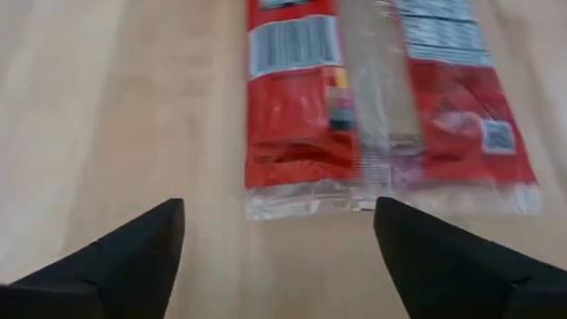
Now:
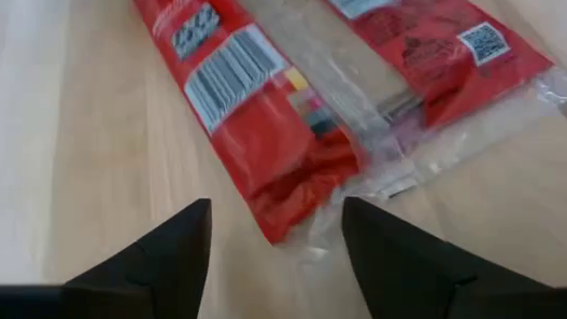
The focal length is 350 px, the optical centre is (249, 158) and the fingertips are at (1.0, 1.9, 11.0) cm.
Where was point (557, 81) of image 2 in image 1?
[531, 196]
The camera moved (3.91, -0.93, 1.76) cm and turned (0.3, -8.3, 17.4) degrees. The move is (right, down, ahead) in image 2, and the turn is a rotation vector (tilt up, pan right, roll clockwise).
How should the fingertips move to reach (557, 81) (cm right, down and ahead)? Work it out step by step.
In image 1: (531, 196)
Lens distortion: small
Without the rotation = (531, 196) rotated by (-0.3, 8.3, -17.4) degrees = (624, 96)
Disparity in x = 624 - 557 = 67 px
Pixels from centre = 624 - 249 = 375 px
Depth = (focal length * move right - pixels from centre * move ahead) / disparity = (350 * 3.91 - 375 * 1.76) / 67 = (1368.5 - 660) / 67 = 708.5 / 67 = 10.6 cm
Right of the camera ~ 9.5 cm
Down from the camera ~ -2.4 cm
From the fingertips = (right, down, depth) - fingertips = (9.5, -2.4, 10.6) - (1.0, 1.9, 11.0) = (8.5, -4.3, -0.4) cm
If I closed now, would that point be between the fingertips? no
